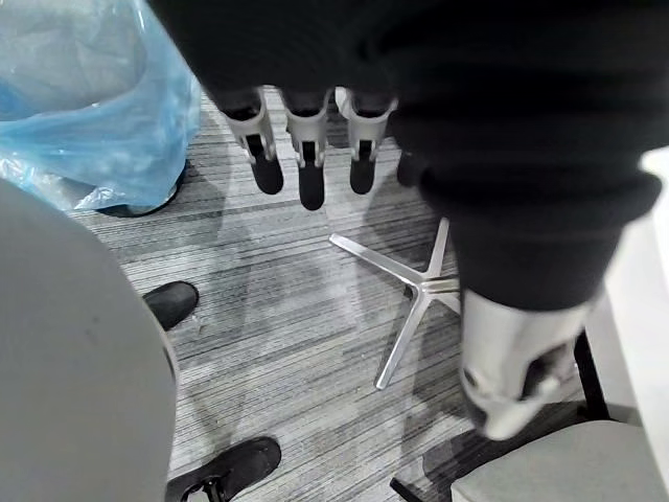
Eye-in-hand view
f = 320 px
sensor-to-pixel (146, 486) distance:
0.126 m
pixel (230, 435) range from camera:
0.523 m
pixel (188, 182) depth estimate:
0.554 m
pixel (312, 169) depth from viewpoint:
0.174 m
larger camera distance pixel (214, 98) or pixel (255, 394):
pixel (255, 394)
camera range to pixel (333, 301):
0.630 m
